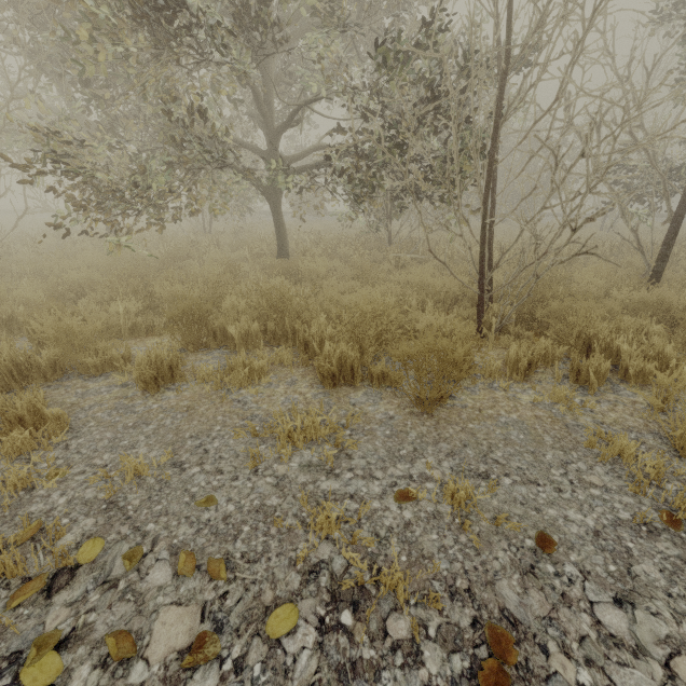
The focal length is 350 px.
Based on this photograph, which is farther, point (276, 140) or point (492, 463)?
point (276, 140)

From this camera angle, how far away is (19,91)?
416 inches

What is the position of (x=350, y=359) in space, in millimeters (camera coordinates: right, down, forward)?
(64, 158, 3211)

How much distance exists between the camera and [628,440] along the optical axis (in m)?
2.36

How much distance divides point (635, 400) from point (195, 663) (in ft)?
12.1

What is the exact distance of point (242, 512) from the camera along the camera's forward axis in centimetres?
195

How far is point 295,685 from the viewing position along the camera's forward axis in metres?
1.23

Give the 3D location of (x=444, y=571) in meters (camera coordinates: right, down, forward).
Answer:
(0.49, 1.09, 1.65)

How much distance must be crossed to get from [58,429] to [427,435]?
2762mm

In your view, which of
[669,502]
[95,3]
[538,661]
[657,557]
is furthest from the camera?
[95,3]

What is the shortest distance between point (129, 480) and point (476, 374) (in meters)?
3.05

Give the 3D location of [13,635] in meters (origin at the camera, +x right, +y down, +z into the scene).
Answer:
(-1.29, 1.15, 1.36)

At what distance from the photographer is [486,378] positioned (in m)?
3.43

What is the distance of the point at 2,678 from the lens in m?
1.23

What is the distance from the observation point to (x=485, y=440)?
2545 mm

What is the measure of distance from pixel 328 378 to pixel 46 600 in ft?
7.14

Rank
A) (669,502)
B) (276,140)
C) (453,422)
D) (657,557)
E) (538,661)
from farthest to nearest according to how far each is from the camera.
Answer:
(276,140)
(453,422)
(669,502)
(657,557)
(538,661)

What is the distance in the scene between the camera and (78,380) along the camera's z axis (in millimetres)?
3340

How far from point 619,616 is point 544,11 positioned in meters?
5.63

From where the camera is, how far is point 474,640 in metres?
1.37

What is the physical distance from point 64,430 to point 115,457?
514mm

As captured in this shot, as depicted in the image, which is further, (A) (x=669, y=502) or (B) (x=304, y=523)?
(A) (x=669, y=502)

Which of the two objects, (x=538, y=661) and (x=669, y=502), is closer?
(x=538, y=661)
